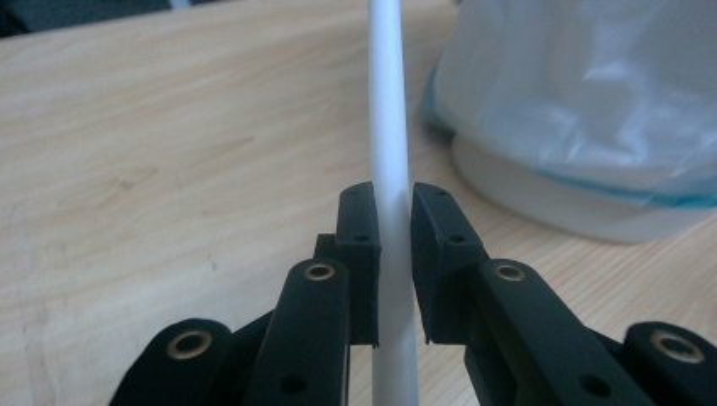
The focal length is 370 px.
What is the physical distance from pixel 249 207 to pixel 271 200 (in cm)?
1.5

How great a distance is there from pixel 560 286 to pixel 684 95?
13.2 centimetres

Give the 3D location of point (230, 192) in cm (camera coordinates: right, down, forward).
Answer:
(-8.8, -0.8, 25.3)

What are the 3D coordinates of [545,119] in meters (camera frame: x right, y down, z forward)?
(0.093, -0.042, 0.183)

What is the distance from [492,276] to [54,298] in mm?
240

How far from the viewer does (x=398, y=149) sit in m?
0.116

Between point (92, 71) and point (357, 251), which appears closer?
point (357, 251)

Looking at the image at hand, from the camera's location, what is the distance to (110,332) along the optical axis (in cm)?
19.7

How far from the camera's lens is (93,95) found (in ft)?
0.959

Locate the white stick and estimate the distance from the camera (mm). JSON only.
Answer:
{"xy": [389, 170], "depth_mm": 113}

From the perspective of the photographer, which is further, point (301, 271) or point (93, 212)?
point (93, 212)

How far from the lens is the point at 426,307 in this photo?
0.086 m

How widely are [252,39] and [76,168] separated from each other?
0.629ft

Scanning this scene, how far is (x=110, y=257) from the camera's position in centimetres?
22.0

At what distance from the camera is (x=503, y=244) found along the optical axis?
0.825 feet

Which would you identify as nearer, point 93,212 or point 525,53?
point 525,53

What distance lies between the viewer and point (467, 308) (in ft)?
0.264

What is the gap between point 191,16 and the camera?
1.202 feet
